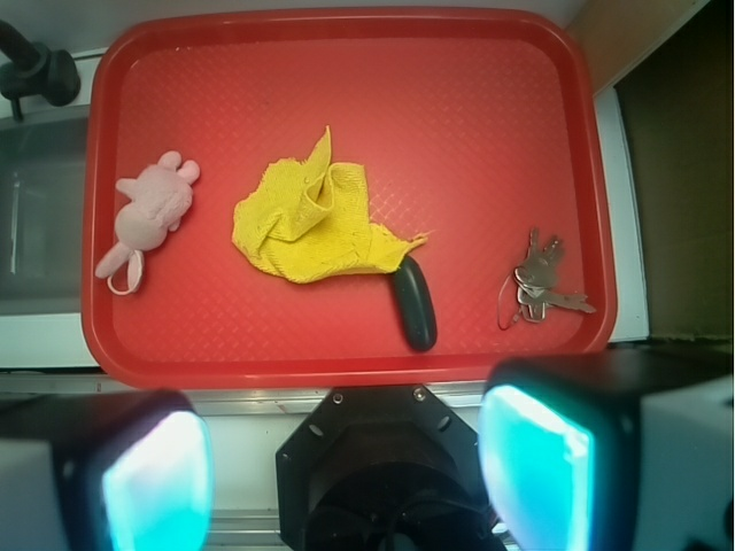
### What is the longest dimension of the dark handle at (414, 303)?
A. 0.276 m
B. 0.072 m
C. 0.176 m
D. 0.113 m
B

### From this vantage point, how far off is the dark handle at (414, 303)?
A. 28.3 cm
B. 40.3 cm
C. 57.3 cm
A

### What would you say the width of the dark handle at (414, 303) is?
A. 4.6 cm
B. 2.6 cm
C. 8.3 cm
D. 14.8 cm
B

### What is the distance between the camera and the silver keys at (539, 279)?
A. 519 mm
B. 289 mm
B

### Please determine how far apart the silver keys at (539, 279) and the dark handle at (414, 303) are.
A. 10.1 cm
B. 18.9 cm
A

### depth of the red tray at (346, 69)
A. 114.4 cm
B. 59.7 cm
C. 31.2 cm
C

